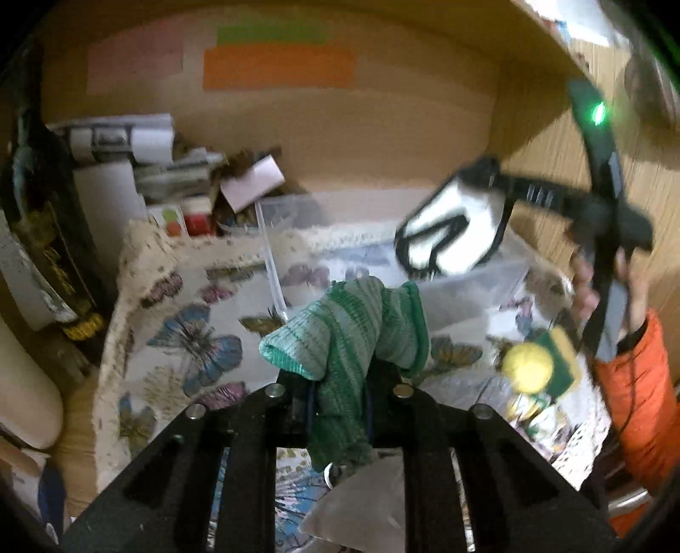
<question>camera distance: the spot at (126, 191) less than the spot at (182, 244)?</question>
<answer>yes</answer>
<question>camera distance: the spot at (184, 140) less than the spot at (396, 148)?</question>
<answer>yes</answer>
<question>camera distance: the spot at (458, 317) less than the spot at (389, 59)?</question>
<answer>yes</answer>
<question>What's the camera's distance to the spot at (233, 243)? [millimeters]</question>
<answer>282 millimetres</answer>
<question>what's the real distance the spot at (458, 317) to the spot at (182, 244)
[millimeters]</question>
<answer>289 millimetres</answer>
